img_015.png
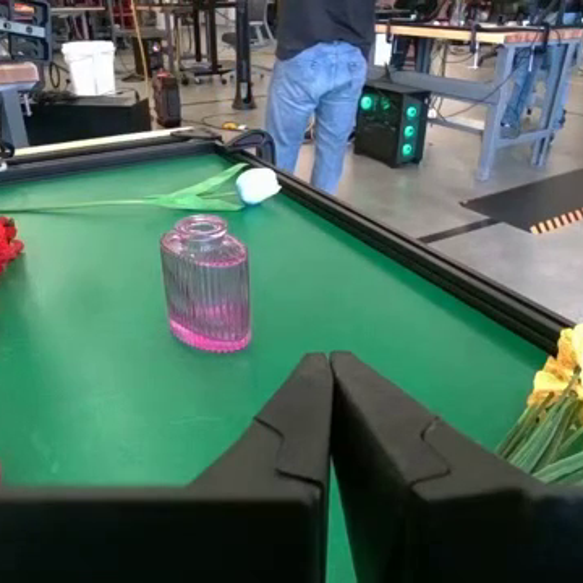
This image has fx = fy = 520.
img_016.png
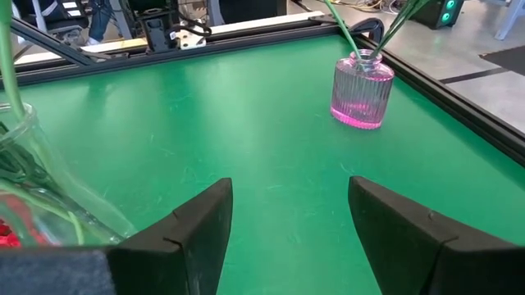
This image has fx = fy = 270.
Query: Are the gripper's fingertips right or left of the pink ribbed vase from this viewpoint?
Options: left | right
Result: left
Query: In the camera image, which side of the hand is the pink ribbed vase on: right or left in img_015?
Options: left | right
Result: left
